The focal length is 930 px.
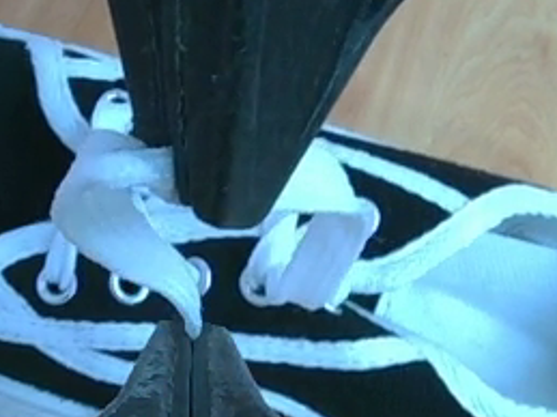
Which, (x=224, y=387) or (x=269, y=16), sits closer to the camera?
(x=269, y=16)

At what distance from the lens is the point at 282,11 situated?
0.281 ft

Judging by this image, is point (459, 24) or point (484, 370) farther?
point (459, 24)

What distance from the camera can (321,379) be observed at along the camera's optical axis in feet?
0.628

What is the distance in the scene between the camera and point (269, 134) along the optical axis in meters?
0.097

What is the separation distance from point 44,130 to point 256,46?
0.432ft

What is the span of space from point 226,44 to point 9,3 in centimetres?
19.6

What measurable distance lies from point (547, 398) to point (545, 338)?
0.015 meters

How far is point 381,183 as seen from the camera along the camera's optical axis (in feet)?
0.661

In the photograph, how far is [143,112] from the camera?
0.099 meters

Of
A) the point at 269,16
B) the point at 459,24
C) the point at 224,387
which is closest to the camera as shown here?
the point at 269,16

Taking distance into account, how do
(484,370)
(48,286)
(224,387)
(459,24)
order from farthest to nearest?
(459,24) > (484,370) > (48,286) > (224,387)

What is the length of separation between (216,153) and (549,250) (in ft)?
0.544

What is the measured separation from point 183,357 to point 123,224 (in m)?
0.021

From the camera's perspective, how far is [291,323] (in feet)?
0.626

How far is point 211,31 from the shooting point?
0.276ft

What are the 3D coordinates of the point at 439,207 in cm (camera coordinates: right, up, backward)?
(3.3, 0.0, -19.9)

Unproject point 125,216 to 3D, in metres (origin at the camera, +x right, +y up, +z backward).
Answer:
(-0.020, -0.001, -0.118)

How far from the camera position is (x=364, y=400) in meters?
0.193

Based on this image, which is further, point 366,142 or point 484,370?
point 484,370

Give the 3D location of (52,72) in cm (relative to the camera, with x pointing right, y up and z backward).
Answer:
(-5.1, 3.1, -20.7)

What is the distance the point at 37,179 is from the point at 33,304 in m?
0.028

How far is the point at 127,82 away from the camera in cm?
9.8
